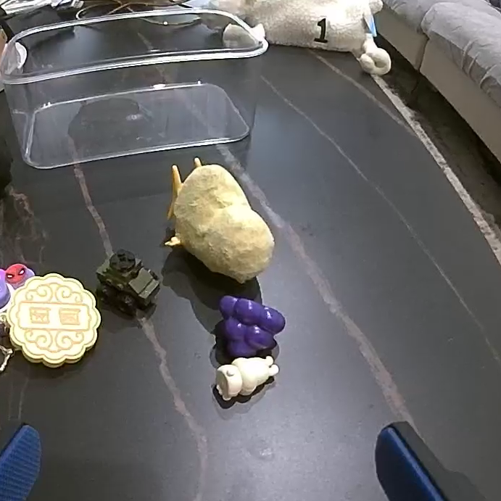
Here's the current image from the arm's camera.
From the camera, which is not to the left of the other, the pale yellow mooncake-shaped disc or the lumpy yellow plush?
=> the lumpy yellow plush
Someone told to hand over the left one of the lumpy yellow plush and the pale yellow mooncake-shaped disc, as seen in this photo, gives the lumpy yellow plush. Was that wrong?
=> yes
